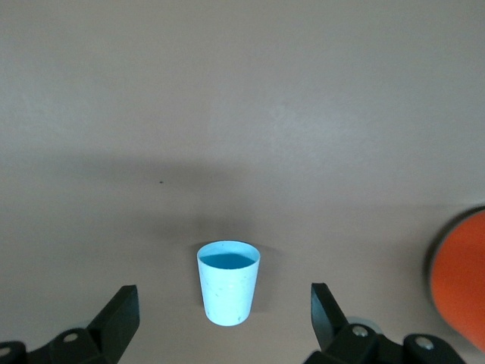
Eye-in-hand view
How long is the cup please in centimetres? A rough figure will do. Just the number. 10
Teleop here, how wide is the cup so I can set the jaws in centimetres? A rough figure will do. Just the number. 6
